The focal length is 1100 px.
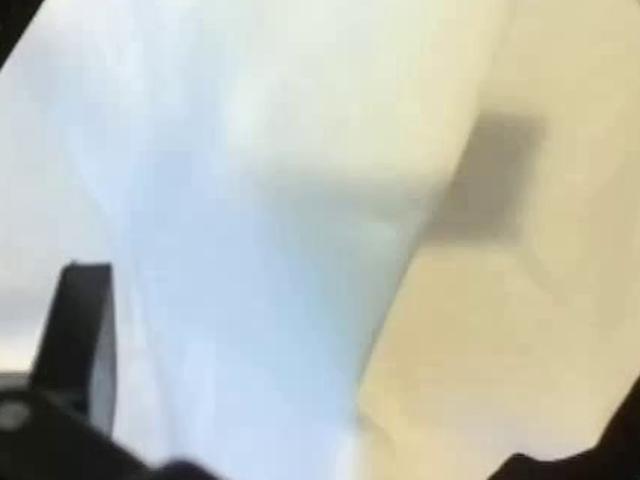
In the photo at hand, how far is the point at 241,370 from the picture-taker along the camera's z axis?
24.4 centimetres

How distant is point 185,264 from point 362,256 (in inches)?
1.44

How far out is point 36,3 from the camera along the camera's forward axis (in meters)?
0.199

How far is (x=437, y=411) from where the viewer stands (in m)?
0.259

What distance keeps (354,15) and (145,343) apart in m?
0.085

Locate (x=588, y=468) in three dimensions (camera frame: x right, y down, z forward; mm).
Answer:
(63, 54, 275)

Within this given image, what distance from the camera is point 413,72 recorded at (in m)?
0.214

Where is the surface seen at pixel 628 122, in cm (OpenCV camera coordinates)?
(6.1, -2.4, 22.8)

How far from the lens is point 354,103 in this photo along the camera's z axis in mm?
214

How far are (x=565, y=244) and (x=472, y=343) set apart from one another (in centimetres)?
3.0

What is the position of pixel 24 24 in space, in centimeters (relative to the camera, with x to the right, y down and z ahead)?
(-5.5, -4.0, 20.1)

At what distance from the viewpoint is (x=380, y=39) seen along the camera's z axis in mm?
210

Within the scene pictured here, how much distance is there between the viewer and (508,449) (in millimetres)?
268

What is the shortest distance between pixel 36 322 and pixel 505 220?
0.333ft

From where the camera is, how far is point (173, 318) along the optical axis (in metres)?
0.237

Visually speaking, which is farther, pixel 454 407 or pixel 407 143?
pixel 454 407

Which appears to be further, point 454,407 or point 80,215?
point 454,407

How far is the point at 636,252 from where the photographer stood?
0.244 meters

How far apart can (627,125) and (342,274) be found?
0.212 ft

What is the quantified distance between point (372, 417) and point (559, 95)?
8.5 cm
